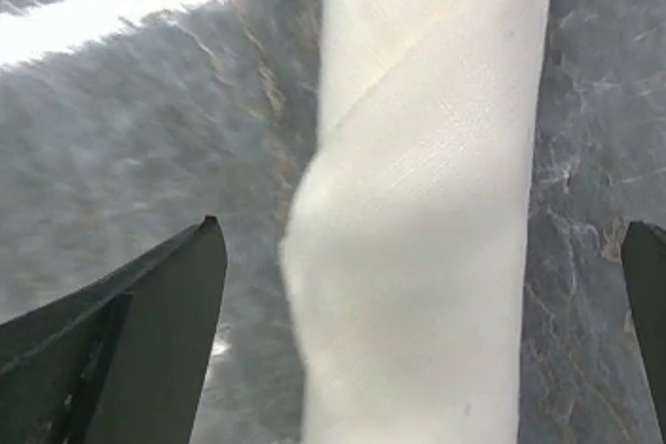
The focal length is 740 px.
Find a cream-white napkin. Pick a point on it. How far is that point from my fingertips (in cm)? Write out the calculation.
Where the fingertips would meet: at (423, 248), depth ~ 14.9 cm
Cream-white napkin: at (405, 238), depth ~ 17.2 cm
Forward = object depth - fingertip depth = 17.2 - 14.9 = 2.3 cm
Right of the fingertips ~ -0.4 cm
Down from the fingertips ~ 0.1 cm
Total distance = sqrt(forward**2 + right**2 + down**2) = sqrt(2.3**2 + (-0.4)**2 + 0.1**2) = 2.3 cm
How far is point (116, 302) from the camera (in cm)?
10.4
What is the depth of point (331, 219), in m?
0.17
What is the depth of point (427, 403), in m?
0.17
